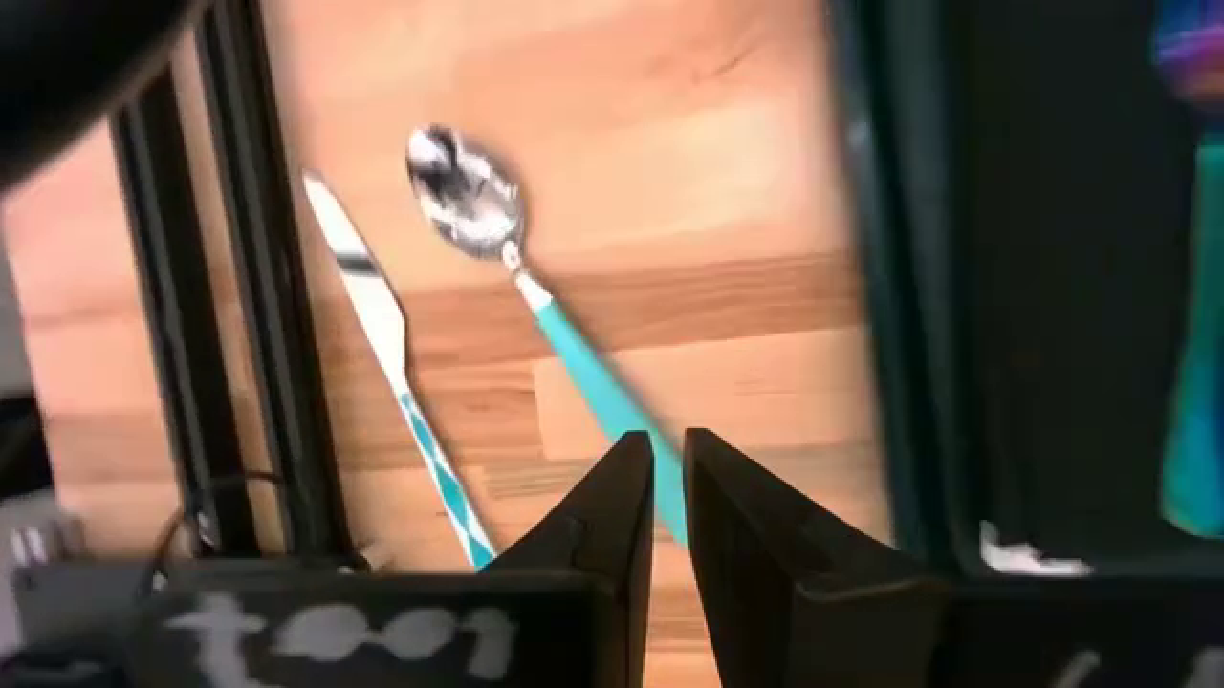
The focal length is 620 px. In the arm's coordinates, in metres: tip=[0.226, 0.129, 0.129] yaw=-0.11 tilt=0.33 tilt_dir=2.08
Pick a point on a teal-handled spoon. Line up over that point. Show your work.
Teal-handled spoon: at (469, 199)
Going straight down, the gripper lands at: (713, 369)
Offset right in the image ≈ -0.099 m
Offset up in the image ≈ 0.070 m
Image right, in the arm's axes = (cos(yaw), sin(yaw)) = (cos(-0.11), sin(-0.11)) = (0.994, -0.110)
Image up, in the arm's axes = (-sin(yaw), cos(yaw)) = (0.110, 0.994)
Move = offset right × image right + offset up × image up = -0.099 × (0.994, -0.110) + 0.070 × (0.110, 0.994) = (-0.091, 0.080) m
New position = tip + move = (0.226, 0.129) + (-0.091, 0.080) = (0.135, 0.209) m
Distance to move = √((-0.091)² + 0.080²) = 0.121 m
Lined up to begin with (within 0.02 m)? 0.121 ≥ 0.02, so no
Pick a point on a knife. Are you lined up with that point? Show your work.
Knife: at (379, 314)
Going straight down, the gripper lands at: (713, 369)
Offset right in the image ≈ -0.149 m
Offset up in the image ≈ 0.022 m
Image right, in the arm's axes = (cos(yaw), sin(yaw)) = (cos(-0.11), sin(-0.11)) = (0.994, -0.110)
Image up, in the arm's axes = (-sin(yaw), cos(yaw)) = (0.110, 0.994)
Move = offset right × image right + offset up × image up = -0.149 × (0.994, -0.110) + 0.022 × (0.110, 0.994) = (-0.146, 0.038) m
New position = tip + move = (0.226, 0.129) + (-0.146, 0.038) = (0.080, 0.167) m
Distance to move = √((-0.146)² + 0.038²) = 0.151 m
Lined up (within 0.02 m)? 0.151 ≥ 0.02, so no
